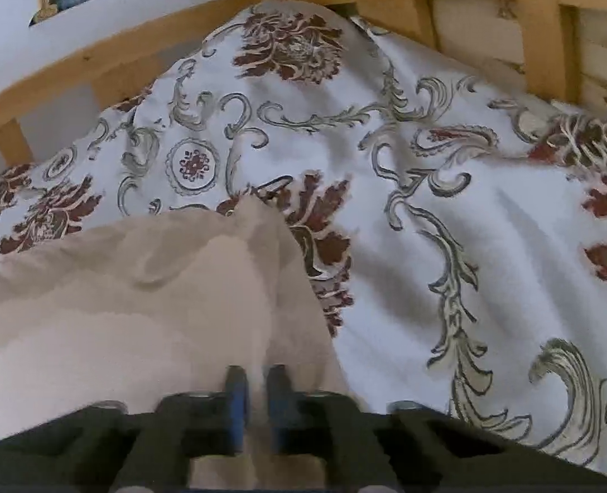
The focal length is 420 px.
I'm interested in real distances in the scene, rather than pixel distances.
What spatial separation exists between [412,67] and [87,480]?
435mm

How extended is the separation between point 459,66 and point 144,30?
497 mm

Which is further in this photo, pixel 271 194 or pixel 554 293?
pixel 271 194

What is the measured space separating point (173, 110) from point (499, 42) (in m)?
0.400

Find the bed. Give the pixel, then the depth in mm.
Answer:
(476, 225), 202 mm

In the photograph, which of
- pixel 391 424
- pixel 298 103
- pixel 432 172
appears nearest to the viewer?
pixel 391 424

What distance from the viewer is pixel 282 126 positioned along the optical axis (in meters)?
0.404

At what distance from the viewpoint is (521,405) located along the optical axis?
0.453 feet

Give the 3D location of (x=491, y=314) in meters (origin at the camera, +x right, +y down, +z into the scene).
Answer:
(0.088, 0.030, 0.179)

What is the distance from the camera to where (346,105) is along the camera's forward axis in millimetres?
408

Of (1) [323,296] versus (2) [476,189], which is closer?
(2) [476,189]

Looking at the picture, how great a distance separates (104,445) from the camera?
64 mm

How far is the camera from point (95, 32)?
0.597 m

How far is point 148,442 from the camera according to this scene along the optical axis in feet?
0.213

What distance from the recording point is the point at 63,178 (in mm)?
509

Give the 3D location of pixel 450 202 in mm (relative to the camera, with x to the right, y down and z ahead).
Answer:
(82, -25, 220)

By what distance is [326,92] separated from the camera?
0.430 m

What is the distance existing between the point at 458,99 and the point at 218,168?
24.9 centimetres
